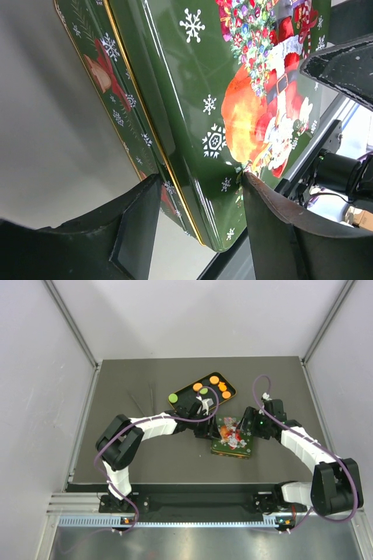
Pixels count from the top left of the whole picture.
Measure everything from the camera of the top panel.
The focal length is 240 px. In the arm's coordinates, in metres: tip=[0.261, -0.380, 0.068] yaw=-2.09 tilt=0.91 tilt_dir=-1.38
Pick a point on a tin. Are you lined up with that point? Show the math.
Tin: pixel (184, 104)
Spot straight below the gripper: (200, 178)
Gap right in the image: about -0.028 m
Gap up in the image: about 0.051 m
Image right, in the arm's axes = (cos(yaw), sin(yaw)) = (cos(-2.09), sin(-2.09)) = (-0.496, -0.868)
Image up, in the arm's axes = (-sin(yaw), cos(yaw)) = (0.868, -0.496)
Move = gap right * image right + gap up * image up = -0.028 * (-0.496, -0.868) + 0.051 * (0.868, -0.496) = (0.058, -0.001) m
New position = tip + move = (0.261, -0.380) + (0.058, -0.001) = (0.319, -0.381) m
Length of the move = sqrt(0.058^2 + (-0.001)^2) = 0.058 m
Lined up (within 0.02 m)? 0.058 >= 0.02, so no
